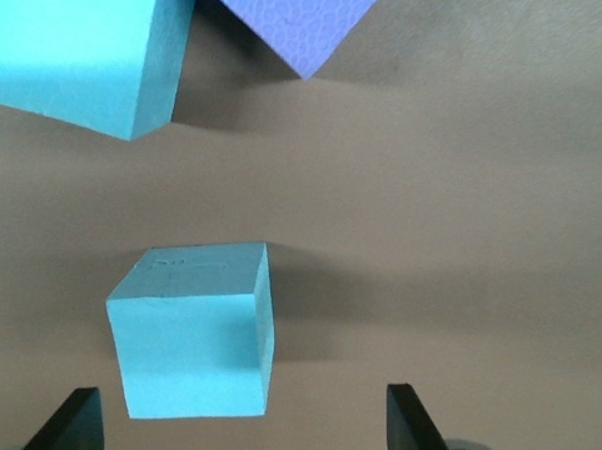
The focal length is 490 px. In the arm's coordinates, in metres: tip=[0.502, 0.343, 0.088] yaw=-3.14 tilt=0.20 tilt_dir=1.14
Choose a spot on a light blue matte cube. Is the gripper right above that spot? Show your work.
Light blue matte cube: at (192, 319)
Where the gripper would land: (256, 340)
Gap right in the picture ≈ -0.026 m
Gap up in the picture ≈ 0.009 m
Picture right, in the arm's axes = (cos(yaw), sin(yaw)) = (cos(-3.14), sin(-3.14)) = (-1.000, -0.002)
Picture up, in the arm's axes = (-sin(yaw), cos(yaw)) = (0.002, -1.000)
Move = gap right × picture right + gap up × picture up = -0.026 × (-1.000, -0.002) + 0.009 × (0.002, -1.000) = (0.026, -0.009) m
Goal = tip + move = (0.502, 0.343) + (0.026, -0.009) = (0.528, 0.334) m
Distance to move = √(0.026² + (-0.009)²) = 0.028 m
Lined up (within 0.02 m)? 0.028 ≥ 0.02, so no
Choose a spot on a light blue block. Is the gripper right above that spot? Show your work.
Light blue block: at (80, 31)
Where the gripper would land: (256, 340)
Gap right in the picture ≈ -0.058 m
Gap up in the picture ≈ 0.117 m
Picture right, in the arm's axes = (cos(yaw), sin(yaw)) = (cos(-3.14), sin(-3.14)) = (-1.000, -0.002)
Picture up, in the arm's axes = (-sin(yaw), cos(yaw)) = (0.002, -1.000)
Move = gap right × picture right + gap up × picture up = -0.058 × (-1.000, -0.002) + 0.117 × (0.002, -1.000) = (0.058, -0.117) m
Goal = tip + move = (0.502, 0.343) + (0.058, -0.117) = (0.560, 0.226) m
Distance to move = √(0.058² + (-0.117)²) = 0.131 m
Lined up (within 0.02 m)? 0.131 ≥ 0.02, so no
